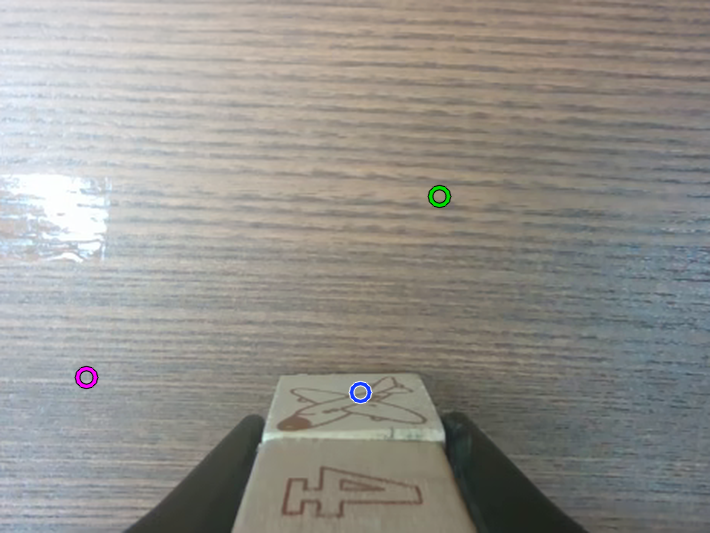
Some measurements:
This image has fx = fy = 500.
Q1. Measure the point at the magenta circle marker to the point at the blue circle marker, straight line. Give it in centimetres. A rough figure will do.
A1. 6 centimeters

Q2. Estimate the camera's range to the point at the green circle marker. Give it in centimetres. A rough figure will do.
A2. 11 centimeters

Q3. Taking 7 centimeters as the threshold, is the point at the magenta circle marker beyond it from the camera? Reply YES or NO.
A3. YES

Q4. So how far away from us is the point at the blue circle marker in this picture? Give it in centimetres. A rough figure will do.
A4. 10 centimeters

